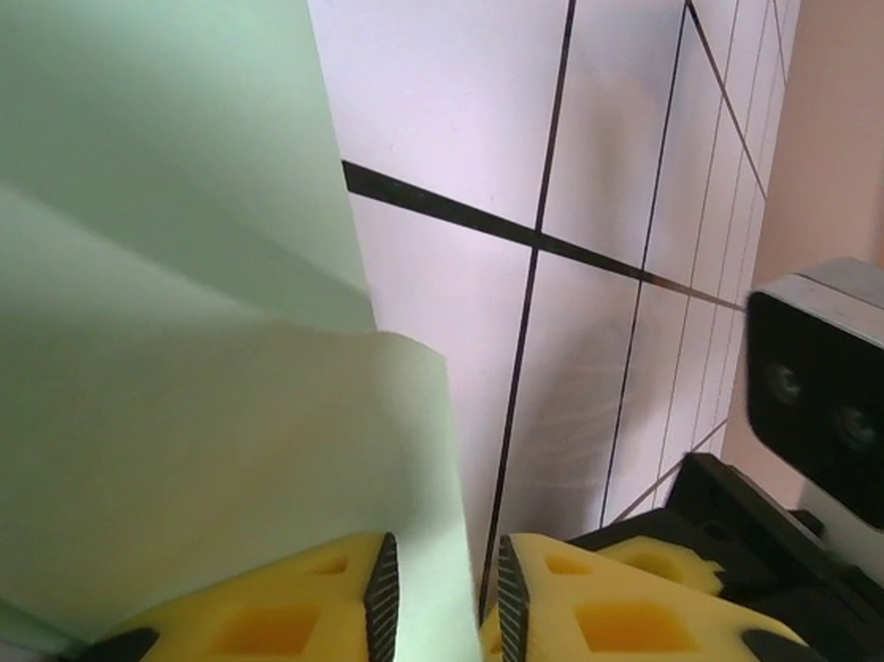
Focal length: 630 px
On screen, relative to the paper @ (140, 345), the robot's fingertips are lower.
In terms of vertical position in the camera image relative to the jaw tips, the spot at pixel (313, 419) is further up.
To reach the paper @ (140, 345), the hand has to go left.
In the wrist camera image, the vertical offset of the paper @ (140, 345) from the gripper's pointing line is 1.7 in up.
